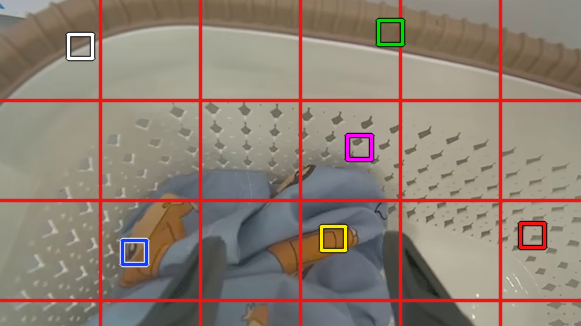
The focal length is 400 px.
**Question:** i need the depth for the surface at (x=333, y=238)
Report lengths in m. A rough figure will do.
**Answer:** 0.17

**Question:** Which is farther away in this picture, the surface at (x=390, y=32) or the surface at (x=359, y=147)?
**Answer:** surface at (x=359, y=147)

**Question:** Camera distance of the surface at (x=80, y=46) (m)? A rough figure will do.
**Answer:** 0.12

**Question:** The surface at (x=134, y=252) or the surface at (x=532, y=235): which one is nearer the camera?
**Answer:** surface at (x=134, y=252)

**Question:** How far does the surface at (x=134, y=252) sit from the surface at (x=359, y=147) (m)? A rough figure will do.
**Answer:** 0.11

